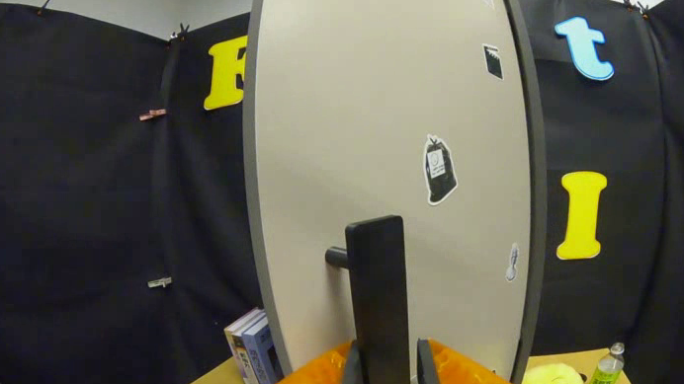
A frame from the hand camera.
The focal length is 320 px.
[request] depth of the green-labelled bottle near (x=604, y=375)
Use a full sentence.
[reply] From the lens, the green-labelled bottle near (x=604, y=375) is about 0.346 m away.
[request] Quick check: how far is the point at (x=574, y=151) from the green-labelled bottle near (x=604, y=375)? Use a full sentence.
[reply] Taking depth into account, the point at (x=574, y=151) and the green-labelled bottle near (x=604, y=375) are 0.737 m apart.
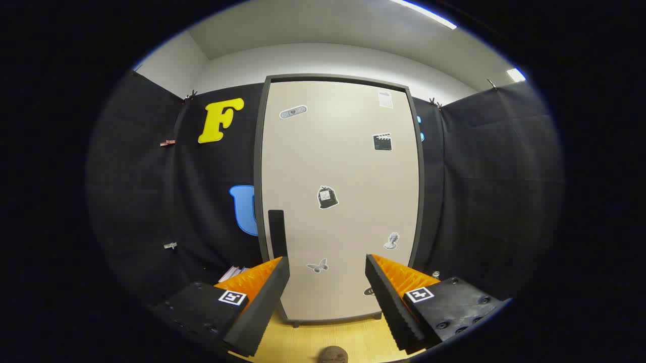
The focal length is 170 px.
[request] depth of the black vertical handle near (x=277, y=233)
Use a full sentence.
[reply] From the lens, the black vertical handle near (x=277, y=233) is about 0.322 m away.
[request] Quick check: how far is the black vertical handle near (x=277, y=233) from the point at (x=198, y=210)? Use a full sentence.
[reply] Taking depth into account, the black vertical handle near (x=277, y=233) and the point at (x=198, y=210) are 0.715 m apart.
